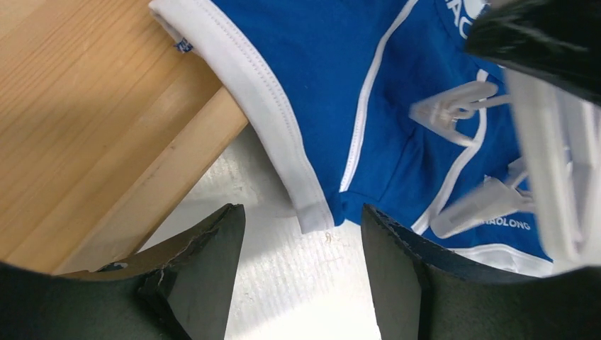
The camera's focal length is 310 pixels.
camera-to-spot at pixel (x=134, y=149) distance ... 158 mm
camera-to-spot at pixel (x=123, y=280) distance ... 56 mm
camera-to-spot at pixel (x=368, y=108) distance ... 190 mm
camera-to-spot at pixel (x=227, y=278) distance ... 120 mm
